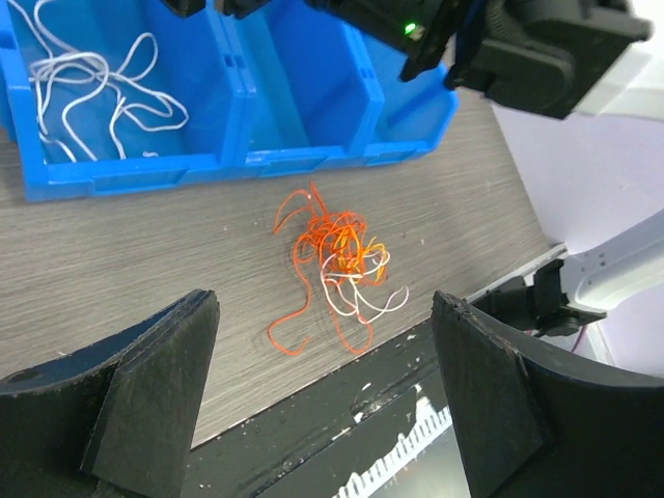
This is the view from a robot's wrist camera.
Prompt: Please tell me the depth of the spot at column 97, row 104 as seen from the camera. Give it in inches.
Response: 14.0 inches

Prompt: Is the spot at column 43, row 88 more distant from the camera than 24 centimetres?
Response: yes

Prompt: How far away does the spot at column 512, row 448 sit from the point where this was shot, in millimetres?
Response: 84 millimetres

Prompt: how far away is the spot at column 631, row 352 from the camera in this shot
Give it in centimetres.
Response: 75.6 centimetres

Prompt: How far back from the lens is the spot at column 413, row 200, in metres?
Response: 0.577 metres

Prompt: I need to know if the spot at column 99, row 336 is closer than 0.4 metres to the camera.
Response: yes

